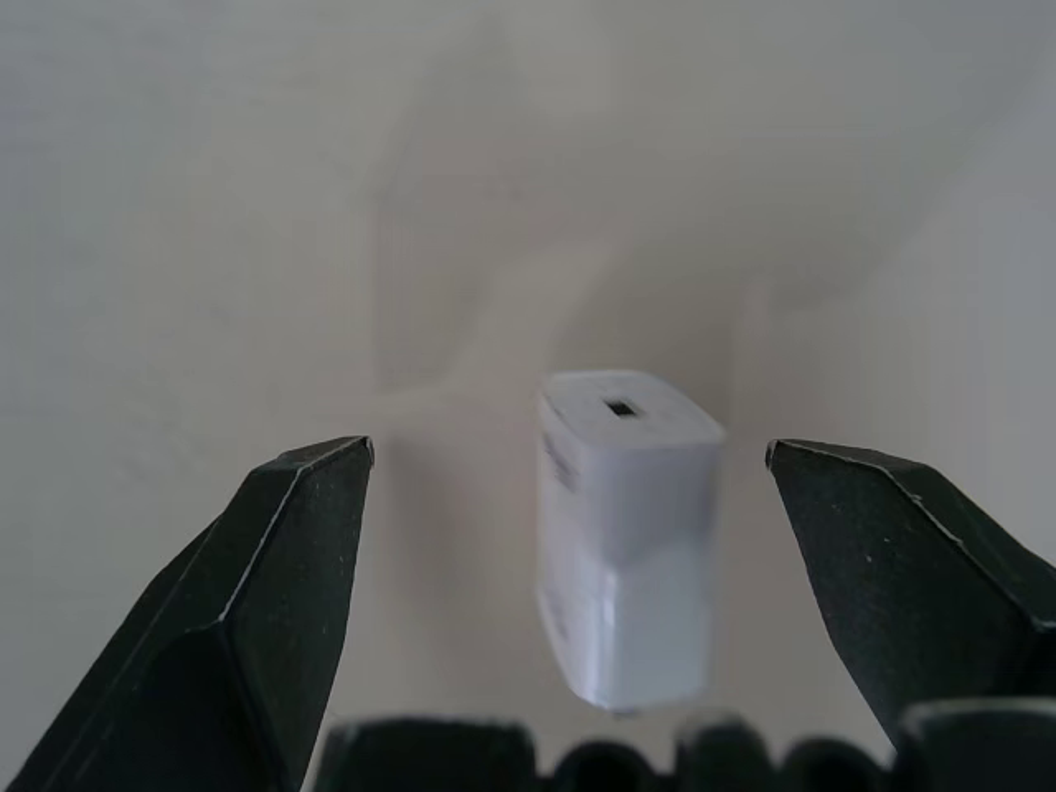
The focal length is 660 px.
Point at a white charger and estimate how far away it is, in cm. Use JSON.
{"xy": [629, 449], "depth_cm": 9.1}
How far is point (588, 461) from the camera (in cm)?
9.2
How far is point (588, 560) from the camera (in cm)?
9.6
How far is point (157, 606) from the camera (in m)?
0.060
